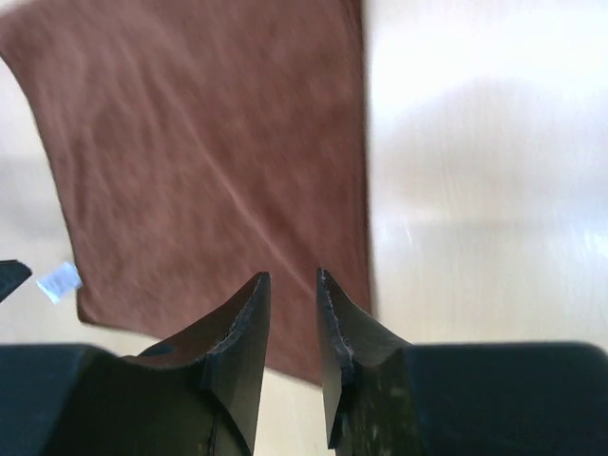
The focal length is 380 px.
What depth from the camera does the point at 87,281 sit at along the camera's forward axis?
398 millimetres

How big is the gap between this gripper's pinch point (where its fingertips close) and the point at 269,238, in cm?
11.0

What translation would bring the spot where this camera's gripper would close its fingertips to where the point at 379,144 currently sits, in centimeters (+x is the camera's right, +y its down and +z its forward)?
(4.5, -6.6, 5.6)

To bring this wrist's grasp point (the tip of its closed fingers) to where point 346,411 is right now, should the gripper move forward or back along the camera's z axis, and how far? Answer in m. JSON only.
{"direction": "back", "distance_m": 0.094}

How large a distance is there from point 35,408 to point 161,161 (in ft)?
0.898

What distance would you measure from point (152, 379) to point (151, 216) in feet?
0.947

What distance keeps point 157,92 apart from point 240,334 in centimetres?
22.8

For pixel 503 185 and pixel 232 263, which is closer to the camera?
pixel 503 185

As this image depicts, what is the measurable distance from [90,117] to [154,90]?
3.27 inches

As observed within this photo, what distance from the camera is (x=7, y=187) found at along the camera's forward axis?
42.4cm

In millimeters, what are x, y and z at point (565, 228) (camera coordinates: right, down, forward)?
(122, -1, 174)

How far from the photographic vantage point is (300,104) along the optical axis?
212 millimetres

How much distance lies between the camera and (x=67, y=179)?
0.359 m

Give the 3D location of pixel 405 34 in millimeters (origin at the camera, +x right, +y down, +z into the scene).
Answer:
(49, -96, 182)

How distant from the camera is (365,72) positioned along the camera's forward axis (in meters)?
0.196

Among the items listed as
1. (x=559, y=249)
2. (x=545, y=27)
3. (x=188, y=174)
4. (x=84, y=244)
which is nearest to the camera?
(x=545, y=27)

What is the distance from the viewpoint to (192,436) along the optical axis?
0.061 m

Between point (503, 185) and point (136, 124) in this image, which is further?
point (136, 124)

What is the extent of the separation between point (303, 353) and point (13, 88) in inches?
14.44

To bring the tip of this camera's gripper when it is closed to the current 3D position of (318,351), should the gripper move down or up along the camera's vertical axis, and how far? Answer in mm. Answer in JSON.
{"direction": "down", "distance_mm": 67}

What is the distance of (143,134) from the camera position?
282mm

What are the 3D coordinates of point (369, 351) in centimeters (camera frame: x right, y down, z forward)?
(1.2, 2.3, 7.3)

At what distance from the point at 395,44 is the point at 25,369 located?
7.80 inches

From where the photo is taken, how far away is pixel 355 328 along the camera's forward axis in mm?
88

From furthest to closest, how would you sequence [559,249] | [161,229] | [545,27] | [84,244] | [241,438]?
[84,244]
[161,229]
[559,249]
[545,27]
[241,438]

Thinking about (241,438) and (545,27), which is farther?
(545,27)

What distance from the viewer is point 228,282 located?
11.46 inches
